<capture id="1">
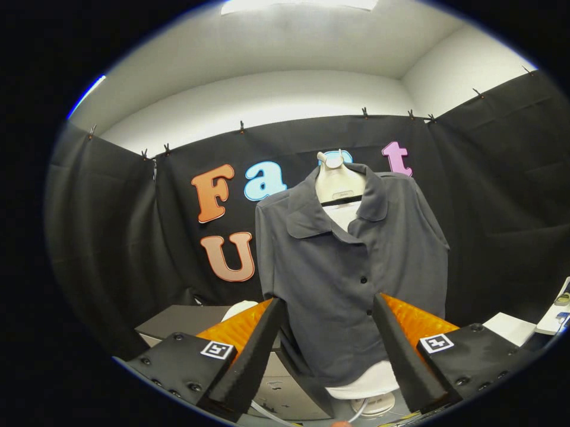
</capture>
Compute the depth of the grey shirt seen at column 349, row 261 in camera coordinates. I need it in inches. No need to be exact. 15 inches
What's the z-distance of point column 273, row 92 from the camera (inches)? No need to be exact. 54 inches
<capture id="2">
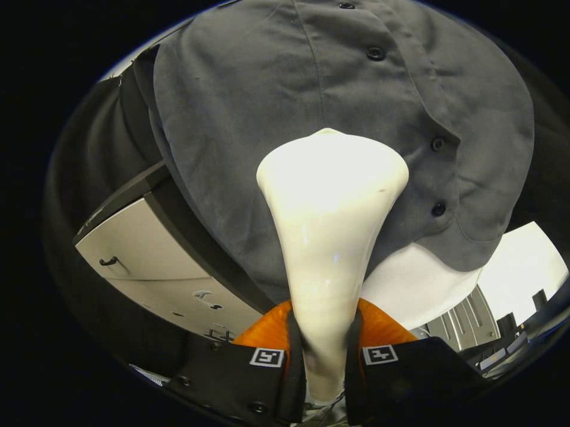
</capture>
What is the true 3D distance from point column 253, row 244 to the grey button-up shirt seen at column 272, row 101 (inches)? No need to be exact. 6 inches
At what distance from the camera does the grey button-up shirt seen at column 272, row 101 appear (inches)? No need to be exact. 5 inches
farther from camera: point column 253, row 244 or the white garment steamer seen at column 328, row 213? Point column 253, row 244
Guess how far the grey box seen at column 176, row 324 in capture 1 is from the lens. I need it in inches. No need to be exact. 20 inches
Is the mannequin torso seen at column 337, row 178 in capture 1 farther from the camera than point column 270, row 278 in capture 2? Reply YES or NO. YES
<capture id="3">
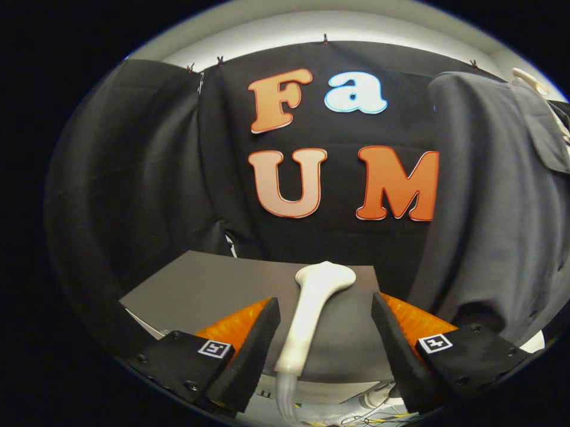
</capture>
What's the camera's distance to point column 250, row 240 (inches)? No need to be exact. 41 inches
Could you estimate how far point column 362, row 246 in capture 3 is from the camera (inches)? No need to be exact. 30 inches
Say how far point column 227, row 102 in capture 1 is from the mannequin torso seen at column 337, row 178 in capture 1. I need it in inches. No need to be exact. 60 inches
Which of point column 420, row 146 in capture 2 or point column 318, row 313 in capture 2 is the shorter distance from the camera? Point column 318, row 313 in capture 2
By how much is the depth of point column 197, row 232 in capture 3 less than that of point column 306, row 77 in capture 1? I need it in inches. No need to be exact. 19 inches
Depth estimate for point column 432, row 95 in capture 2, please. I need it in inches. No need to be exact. 4 inches
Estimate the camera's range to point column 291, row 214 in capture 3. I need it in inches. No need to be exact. 34 inches
